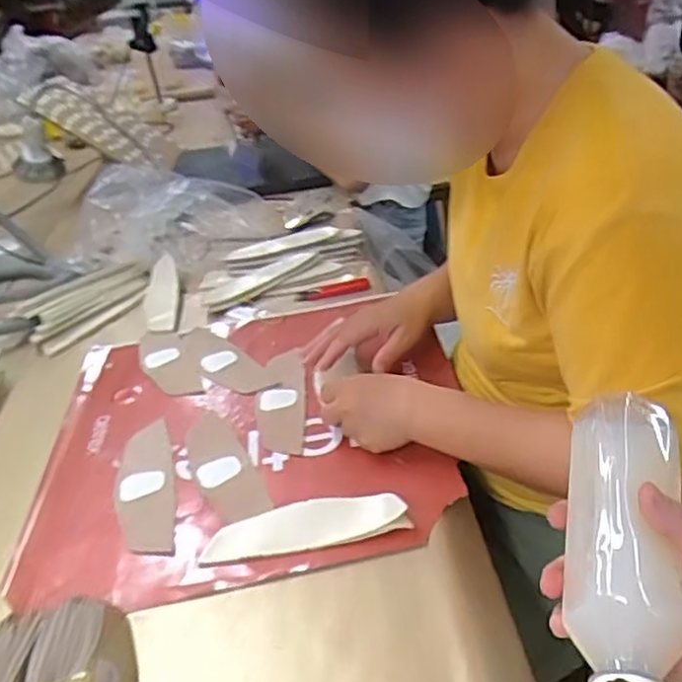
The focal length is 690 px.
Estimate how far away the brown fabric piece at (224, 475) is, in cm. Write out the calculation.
Opposite edges: (199, 418), (256, 515)
Physical size ≈ 10.7 cm
Size in the image = √((256 − 199)² + (515 − 418)²) = 113 px
Depth = focal length × physical size ÷ size in the image = 690 × 10.7 ÷ 113 = 65.3 cm
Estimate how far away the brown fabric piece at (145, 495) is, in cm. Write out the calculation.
Opposite edges: (156, 420), (166, 555)
Physical size ≈ 12.6 cm
Size in the image = √((166 − 156)² + (555 − 420)²) = 135 px
Depth = focal length × physical size ÷ size in the image = 690 × 12.6 ÷ 135 = 64.4 cm
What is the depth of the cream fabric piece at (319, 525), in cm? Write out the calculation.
Opposite edges: (207, 543), (407, 509)
Physical size ≈ 17.0 cm
Size in the image = √((407 − 207)² + (543 − 509)²) = 203 px
Depth = focal length × physical size ÷ size in the image = 690 × 17.0 ÷ 203 = 57.8 cm
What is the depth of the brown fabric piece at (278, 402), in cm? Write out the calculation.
Opposite edges: (286, 351), (280, 454)
Physical size ≈ 10.9 cm
Size in the image = √((286 − 280)² + (454 − 351)²) = 103 px
Depth = focal length × physical size ÷ size in the image = 690 × 10.9 ÷ 103 = 73.0 cm
